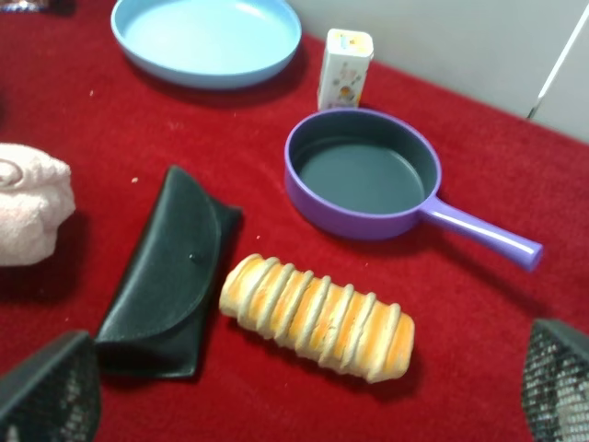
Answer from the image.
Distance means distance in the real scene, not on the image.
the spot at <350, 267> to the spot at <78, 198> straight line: 246 mm.
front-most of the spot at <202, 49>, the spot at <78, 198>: The spot at <78, 198>.
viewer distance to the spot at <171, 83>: 618 mm.
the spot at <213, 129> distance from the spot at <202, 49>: 138 mm.
